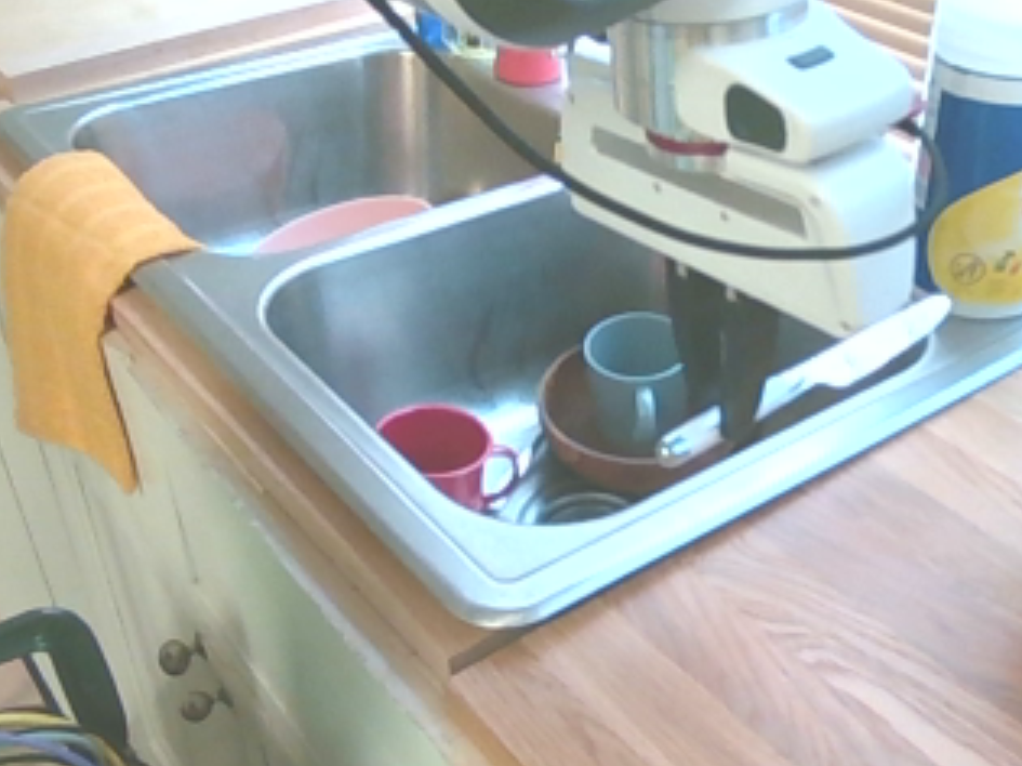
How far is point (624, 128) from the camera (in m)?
0.609
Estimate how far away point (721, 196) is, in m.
0.567
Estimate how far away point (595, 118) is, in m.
0.623
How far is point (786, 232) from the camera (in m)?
0.542
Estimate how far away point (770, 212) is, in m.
0.545
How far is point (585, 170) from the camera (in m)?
0.647
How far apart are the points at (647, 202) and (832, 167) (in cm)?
13.0
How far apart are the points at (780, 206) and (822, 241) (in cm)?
3.0
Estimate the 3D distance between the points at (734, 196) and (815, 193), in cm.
6.0
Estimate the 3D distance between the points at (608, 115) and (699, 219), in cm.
7.4
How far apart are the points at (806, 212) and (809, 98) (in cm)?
5.1
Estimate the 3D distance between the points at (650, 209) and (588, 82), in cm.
6.7
